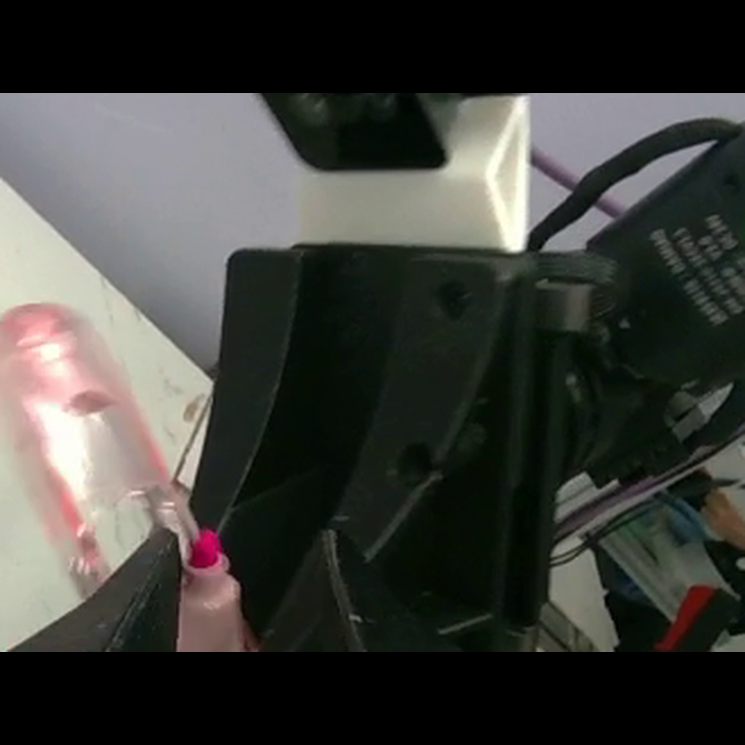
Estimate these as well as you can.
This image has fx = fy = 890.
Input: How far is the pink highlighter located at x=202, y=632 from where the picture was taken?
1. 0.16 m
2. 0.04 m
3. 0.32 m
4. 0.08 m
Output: 1
